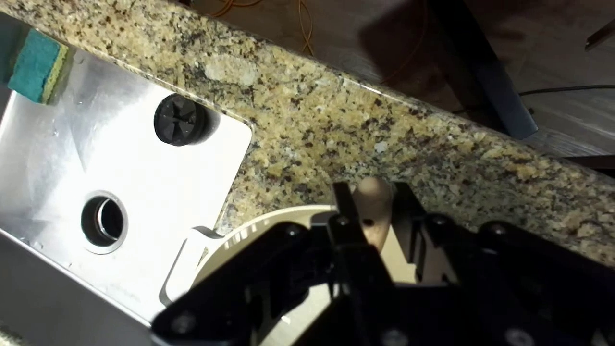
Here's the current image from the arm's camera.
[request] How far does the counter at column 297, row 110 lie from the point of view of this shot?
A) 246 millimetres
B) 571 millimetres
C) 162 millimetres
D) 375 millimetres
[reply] D
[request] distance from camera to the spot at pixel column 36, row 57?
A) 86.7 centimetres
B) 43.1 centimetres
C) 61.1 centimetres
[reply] C
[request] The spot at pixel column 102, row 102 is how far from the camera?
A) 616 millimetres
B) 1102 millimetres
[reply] A
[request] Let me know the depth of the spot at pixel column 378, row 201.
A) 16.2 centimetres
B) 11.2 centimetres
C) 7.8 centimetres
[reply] A
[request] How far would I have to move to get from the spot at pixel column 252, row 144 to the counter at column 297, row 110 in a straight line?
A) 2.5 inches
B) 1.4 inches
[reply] A
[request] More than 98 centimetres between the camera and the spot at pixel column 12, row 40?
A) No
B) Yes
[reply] A
